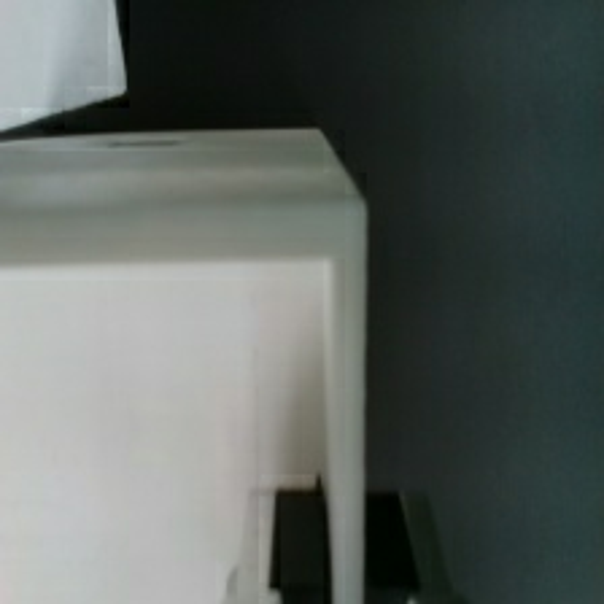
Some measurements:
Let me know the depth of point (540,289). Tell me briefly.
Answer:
Around 7.4 inches.
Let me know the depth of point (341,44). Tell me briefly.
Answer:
Around 6.8 inches.
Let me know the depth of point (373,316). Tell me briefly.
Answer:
Around 7.3 inches.
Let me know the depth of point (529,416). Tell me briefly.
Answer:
Around 7.6 inches.
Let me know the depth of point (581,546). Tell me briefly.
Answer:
Around 8.0 inches.
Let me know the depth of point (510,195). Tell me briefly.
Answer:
Around 7.1 inches.
